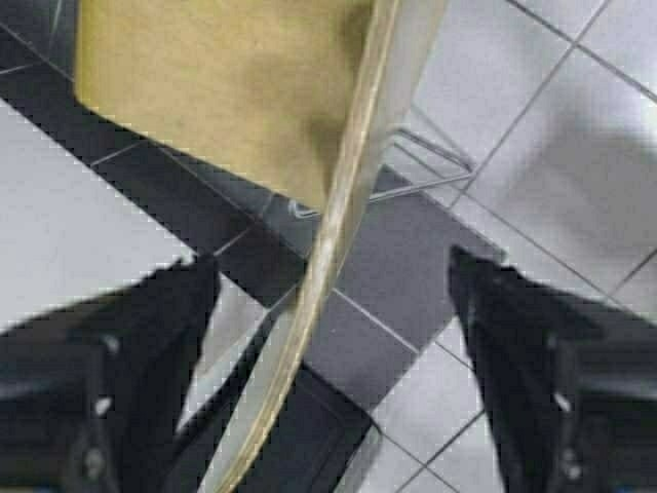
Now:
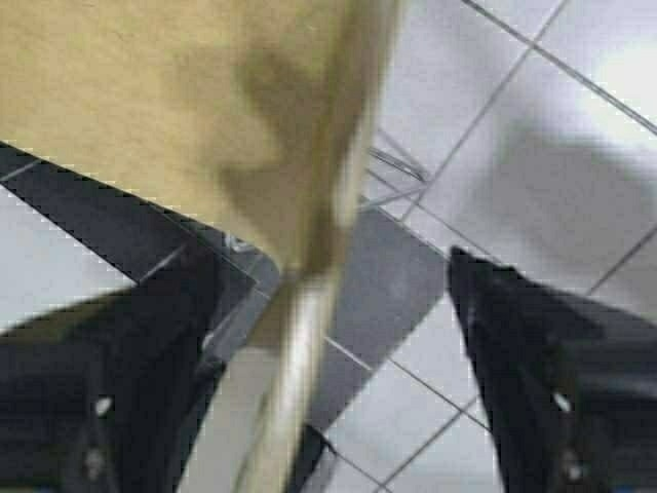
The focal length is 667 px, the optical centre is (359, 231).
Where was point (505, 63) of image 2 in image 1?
[550, 59]
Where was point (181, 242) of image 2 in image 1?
[246, 226]
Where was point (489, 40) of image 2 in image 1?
[535, 38]
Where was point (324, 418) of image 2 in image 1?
[372, 400]
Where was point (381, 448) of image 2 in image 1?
[425, 430]
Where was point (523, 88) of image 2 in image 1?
[566, 83]
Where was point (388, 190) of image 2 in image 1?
[438, 179]
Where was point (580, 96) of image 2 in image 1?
[620, 89]
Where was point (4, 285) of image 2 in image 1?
[90, 254]
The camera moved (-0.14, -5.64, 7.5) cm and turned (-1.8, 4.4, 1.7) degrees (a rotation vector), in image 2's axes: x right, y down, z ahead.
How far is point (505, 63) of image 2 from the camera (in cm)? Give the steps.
Same point in image 1: (550, 59)
Lens distortion: small
Without the rotation = (550, 59) rotated by (1.8, -4.4, -1.7) degrees = (492, 35)
Shift in y = 35 − 63 = -28 px
Pixels from centre = 35 − 231 = -196 px
Depth = (focal length × move down − pixels from centre × move ahead) ÷ shift = (667 × (-5.64) − (-196) × 7.5) ÷ (-28) = (-3761.88 − (-1470)) ÷ (-28) = -2291.88 ÷ (-28) = 81.9 cm
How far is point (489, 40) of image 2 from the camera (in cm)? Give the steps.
Same point in image 1: (535, 38)
Lens distortion: small
Without the rotation = (535, 38) rotated by (1.8, -4.4, -1.7) degrees = (477, 14)
Shift in y = 14 − 40 = -26 px
Pixels from centre = 14 − 231 = -217 px
Depth = (focal length × move down − pixels from centre × move ahead) ÷ shift = (667 × (-5.64) − (-217) × 7.5) ÷ (-26) = (-3761.88 − (-1627.5)) ÷ (-26) = -2134.38 ÷ (-26) = 82.1 cm
